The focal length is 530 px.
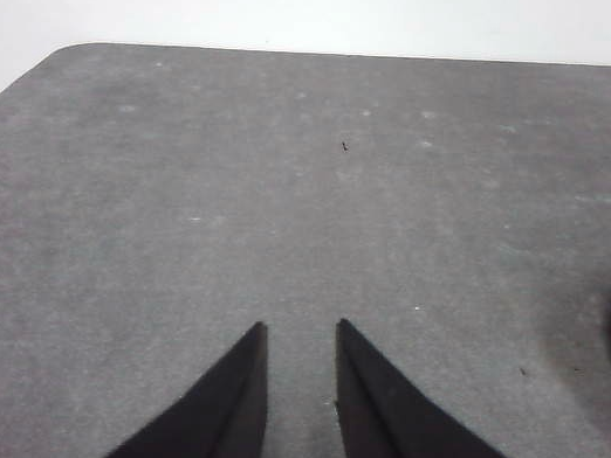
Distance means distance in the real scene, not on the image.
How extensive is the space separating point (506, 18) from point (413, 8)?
0.400 feet

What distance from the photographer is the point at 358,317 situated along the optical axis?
0.296 m

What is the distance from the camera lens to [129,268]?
1.054ft

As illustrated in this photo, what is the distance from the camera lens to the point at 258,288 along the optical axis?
0.312 metres

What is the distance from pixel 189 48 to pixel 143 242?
16.94 inches

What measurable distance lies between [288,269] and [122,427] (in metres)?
0.131

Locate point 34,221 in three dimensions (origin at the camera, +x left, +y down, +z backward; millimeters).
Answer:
(181, -5, -356)

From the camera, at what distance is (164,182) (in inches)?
15.94

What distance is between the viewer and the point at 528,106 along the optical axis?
1.897 ft

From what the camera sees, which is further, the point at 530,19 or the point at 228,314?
the point at 530,19

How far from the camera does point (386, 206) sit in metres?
0.395

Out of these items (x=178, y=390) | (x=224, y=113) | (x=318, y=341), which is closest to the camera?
(x=178, y=390)

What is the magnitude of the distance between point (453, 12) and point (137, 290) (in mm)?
564

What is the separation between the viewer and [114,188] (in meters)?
0.395

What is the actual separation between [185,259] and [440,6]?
51.9cm

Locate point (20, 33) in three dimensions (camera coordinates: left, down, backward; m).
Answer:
(0.362, -0.250, -0.669)

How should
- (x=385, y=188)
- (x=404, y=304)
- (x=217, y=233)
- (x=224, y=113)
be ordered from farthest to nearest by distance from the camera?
(x=224, y=113)
(x=385, y=188)
(x=217, y=233)
(x=404, y=304)

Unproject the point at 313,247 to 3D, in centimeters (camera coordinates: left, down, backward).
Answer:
(-0.5, 1.2, -34.8)

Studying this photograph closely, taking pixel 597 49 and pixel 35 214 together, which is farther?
pixel 597 49

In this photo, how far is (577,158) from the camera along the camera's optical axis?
478 mm

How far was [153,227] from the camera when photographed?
35.7cm

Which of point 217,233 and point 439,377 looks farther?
point 217,233

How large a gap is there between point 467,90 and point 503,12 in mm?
151
